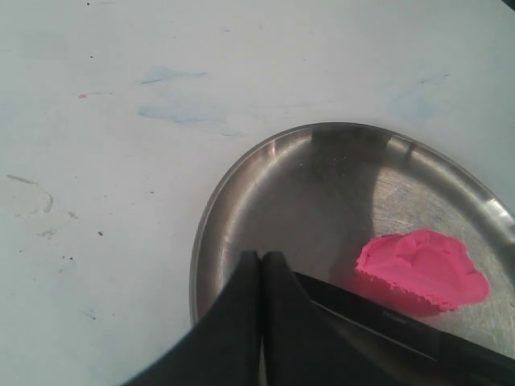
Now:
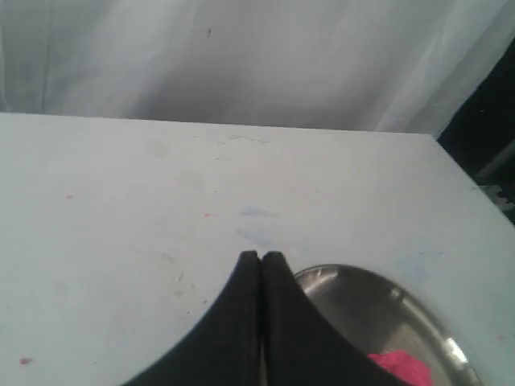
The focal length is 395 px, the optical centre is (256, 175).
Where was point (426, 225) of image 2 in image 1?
[421, 44]
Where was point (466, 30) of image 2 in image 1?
out of view
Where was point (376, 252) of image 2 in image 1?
[360, 97]
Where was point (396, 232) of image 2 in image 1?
[383, 63]
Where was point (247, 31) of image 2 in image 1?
out of view
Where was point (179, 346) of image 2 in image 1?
on the gripper
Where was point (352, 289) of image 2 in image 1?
[334, 157]
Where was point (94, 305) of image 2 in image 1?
out of view
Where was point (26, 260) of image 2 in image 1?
out of view
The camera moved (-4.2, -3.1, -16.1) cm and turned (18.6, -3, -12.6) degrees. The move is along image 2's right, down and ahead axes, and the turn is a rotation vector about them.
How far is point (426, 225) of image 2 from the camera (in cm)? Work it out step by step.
Match in image 1: (421, 44)
Lens distortion: small
With the camera's turn undone = (421, 44) rotated by (-18.6, 3, 12.6) degrees = (450, 215)
Parallax in x = 450 - 426 = 24 px
Pixels from centre = 450 - 256 = 194 px
Depth = (focal length * move right - pixels from centre * move ahead) / parallax = (395 * (-4.2) - 194 * (-16.1)) / 24 = (-1659 - (-3123.4)) / 24 = 1464.4 / 24 = 61.0 cm
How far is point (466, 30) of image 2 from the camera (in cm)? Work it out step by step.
Match in image 1: out of view, so can't triangulate
Estimated depth ~ 71.9 cm
